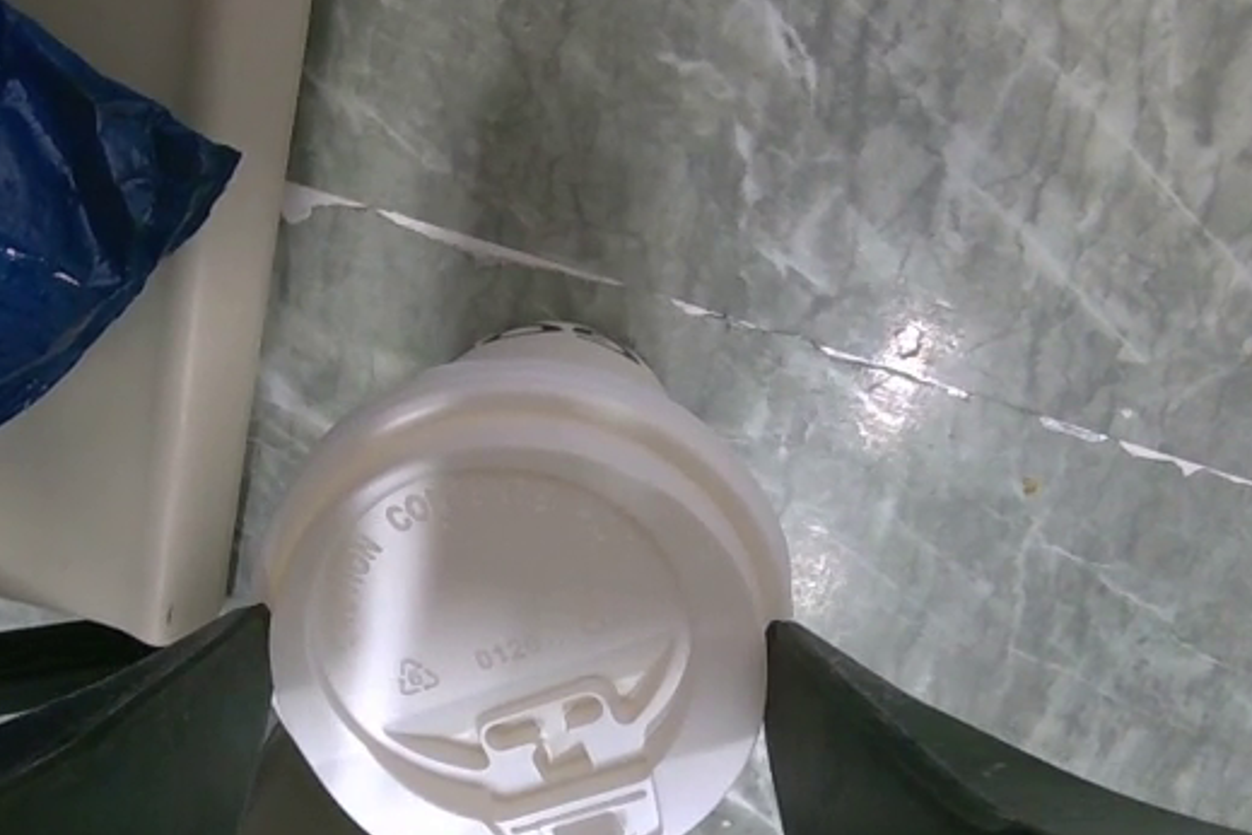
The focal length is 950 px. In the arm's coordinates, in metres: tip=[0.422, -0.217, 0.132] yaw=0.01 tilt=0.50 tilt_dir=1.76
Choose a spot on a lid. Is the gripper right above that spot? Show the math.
Lid: at (529, 575)
Spot straight below the gripper: (519, 639)
Offset right in the image ≈ 0.002 m
Offset up in the image ≈ 0.012 m
Image right, in the arm's axes = (cos(yaw), sin(yaw)) = (cos(0.01), sin(0.01)) = (1.000, 0.010)
Image up, in the arm's axes = (-sin(yaw), cos(yaw)) = (-0.010, 1.000)
Move = offset right * image right + offset up * image up = 0.002 * (1.000, 0.010) + 0.012 * (-0.010, 1.000) = (0.002, 0.012) m
New position = tip + move = (0.422, -0.217) + (0.002, 0.012) = (0.424, -0.205) m
Length of the move = sqrt(0.002^2 + 0.012^2) = 0.012 m
Lined up (within 0.02 m)? 0.012 < 0.02, so yes
